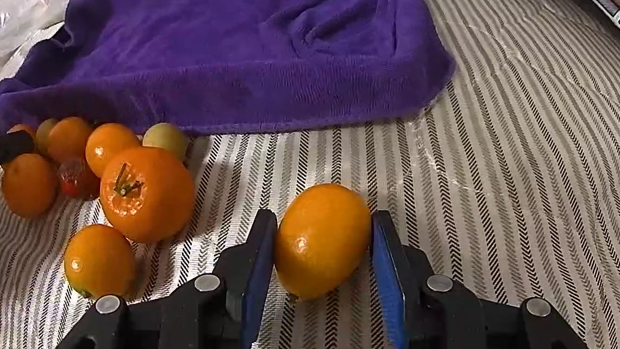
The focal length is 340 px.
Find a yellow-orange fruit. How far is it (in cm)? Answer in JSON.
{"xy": [323, 241], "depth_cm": 9.9}
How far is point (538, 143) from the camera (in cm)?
14.6
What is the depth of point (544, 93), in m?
0.17
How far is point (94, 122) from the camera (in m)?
0.18
